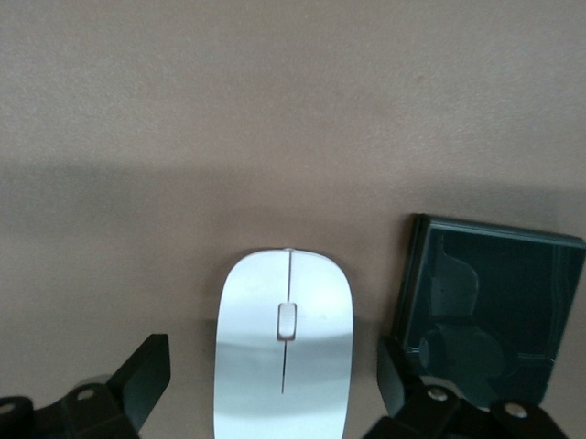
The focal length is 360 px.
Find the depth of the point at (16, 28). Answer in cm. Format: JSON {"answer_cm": 13.6}
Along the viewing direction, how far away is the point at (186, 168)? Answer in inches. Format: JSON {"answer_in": 5.8}
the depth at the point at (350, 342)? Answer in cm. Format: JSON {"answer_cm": 14.0}
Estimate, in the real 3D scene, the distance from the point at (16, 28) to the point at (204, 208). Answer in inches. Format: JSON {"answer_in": 3.9}
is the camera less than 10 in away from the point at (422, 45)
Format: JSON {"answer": true}
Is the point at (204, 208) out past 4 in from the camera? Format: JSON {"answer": true}
